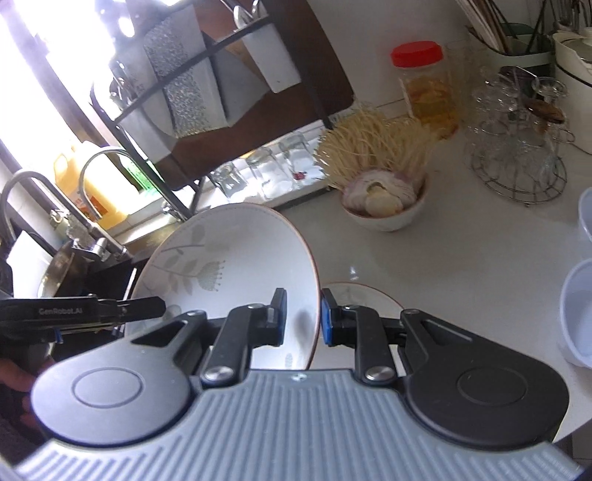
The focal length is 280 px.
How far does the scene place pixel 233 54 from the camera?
1.019 ft

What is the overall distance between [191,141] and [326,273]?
329mm

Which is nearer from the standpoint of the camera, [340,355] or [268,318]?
[268,318]

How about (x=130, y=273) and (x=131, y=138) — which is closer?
(x=131, y=138)

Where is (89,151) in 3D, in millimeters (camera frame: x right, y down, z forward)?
(-611, -226, 600)

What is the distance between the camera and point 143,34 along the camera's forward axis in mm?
247

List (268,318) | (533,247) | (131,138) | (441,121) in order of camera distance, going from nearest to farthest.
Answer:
(268,318) → (533,247) → (131,138) → (441,121)

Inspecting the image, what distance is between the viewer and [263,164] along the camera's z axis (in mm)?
484

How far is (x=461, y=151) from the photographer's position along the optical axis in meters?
0.39

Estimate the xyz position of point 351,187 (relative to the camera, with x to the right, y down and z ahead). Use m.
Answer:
(0.058, -0.048, 0.306)

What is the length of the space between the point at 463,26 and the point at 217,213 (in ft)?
1.79

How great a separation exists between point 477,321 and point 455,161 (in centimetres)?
26.5

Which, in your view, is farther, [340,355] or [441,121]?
[441,121]

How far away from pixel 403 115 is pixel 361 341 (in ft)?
1.79

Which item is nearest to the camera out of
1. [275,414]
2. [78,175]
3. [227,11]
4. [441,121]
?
[275,414]

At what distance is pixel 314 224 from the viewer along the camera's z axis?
427 mm

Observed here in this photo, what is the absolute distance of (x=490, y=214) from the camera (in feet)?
0.99

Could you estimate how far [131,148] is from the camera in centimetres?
36.2

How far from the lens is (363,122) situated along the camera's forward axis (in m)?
0.33

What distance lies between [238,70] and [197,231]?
9.75 inches

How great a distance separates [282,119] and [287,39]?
0.16 meters

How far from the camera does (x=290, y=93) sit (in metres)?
0.39

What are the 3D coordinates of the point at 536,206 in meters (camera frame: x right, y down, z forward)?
(0.323, -0.032, 0.271)
